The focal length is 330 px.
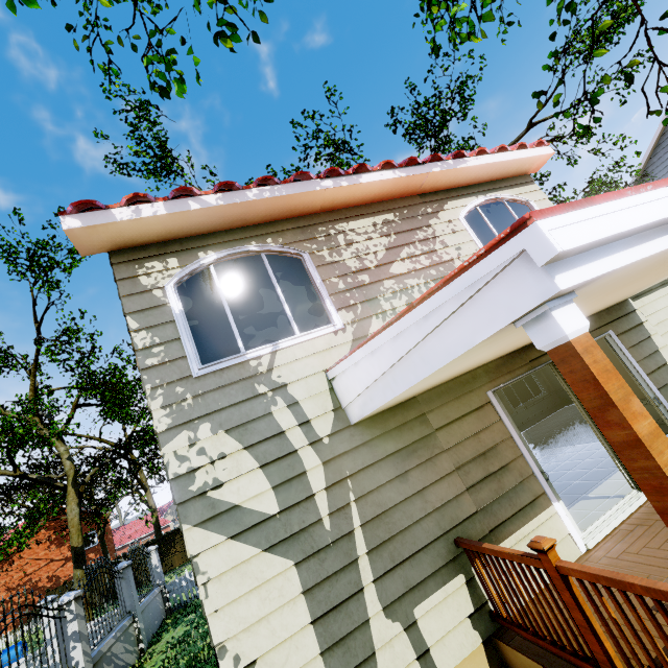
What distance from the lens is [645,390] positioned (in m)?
5.36

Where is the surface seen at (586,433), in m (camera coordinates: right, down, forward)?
(6.50, 2.57, 8.61)

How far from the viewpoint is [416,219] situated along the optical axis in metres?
5.82

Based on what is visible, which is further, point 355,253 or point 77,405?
point 77,405

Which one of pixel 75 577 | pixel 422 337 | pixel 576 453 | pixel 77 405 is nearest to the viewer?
pixel 422 337

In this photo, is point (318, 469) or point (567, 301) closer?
point (567, 301)

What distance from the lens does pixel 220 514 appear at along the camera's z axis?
3387 mm

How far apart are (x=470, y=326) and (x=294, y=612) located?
322 cm

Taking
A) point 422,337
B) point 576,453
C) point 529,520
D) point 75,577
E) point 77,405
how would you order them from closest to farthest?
point 422,337
point 529,520
point 576,453
point 75,577
point 77,405

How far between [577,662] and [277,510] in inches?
108

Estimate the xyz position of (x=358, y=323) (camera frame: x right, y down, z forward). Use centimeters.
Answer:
(34, -15, 469)

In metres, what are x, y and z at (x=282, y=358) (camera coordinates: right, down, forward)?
(-0.65, 0.31, 4.21)

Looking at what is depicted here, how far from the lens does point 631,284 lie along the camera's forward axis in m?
2.95

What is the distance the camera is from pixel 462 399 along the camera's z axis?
14.9 ft

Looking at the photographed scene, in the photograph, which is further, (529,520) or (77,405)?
(77,405)

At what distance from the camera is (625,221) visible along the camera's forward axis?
1.45 metres

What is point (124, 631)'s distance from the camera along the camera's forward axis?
8789mm

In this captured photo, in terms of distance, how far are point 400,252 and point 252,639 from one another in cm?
508

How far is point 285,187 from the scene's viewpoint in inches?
188

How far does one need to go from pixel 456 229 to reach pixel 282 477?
4.95 m

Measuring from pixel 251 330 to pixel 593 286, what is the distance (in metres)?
3.56

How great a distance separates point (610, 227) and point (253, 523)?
3687 millimetres

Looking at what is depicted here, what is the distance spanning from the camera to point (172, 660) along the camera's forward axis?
7641 mm
